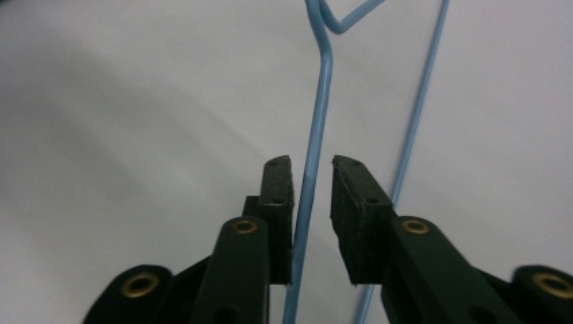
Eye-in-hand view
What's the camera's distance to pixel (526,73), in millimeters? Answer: 197 millimeters
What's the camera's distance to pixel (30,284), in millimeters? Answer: 150 millimeters
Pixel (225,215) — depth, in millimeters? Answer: 163 millimeters
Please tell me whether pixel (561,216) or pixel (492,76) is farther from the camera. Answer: pixel (492,76)
